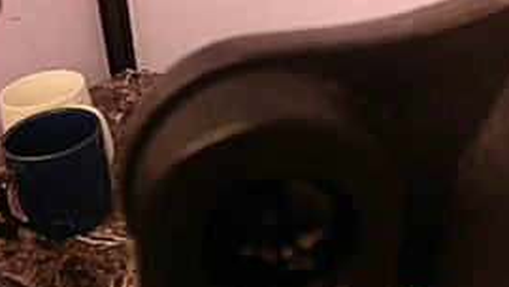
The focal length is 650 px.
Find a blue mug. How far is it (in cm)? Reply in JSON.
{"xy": [40, 161], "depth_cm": 49.5}
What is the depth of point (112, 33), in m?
0.868
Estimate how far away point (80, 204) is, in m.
0.533
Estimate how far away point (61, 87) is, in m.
0.621
